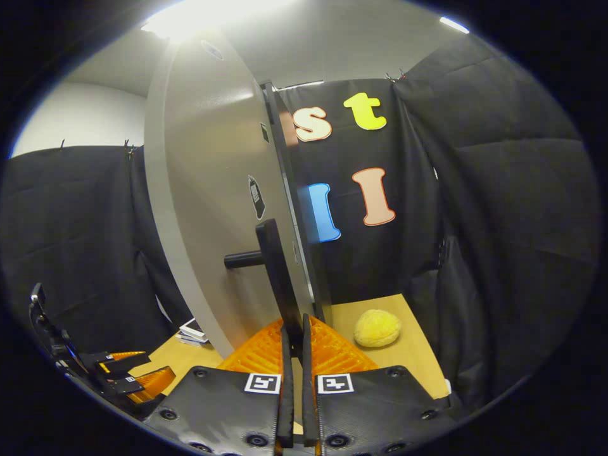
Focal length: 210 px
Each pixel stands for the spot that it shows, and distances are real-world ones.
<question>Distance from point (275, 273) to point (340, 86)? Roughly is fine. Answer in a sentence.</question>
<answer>I get 1.18 m.</answer>
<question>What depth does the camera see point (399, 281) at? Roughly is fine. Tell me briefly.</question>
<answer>Close to 0.95 m.</answer>
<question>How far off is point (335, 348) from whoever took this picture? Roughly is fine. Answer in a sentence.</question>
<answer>I'd estimate 0.09 m.</answer>
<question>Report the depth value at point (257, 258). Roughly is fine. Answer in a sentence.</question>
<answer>I'd estimate 0.12 m.</answer>
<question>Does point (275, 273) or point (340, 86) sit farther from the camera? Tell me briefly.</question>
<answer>point (340, 86)</answer>
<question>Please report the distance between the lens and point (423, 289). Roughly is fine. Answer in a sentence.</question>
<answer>Its depth is about 0.87 m.</answer>
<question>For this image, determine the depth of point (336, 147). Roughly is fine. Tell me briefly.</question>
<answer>Close to 0.87 m.</answer>
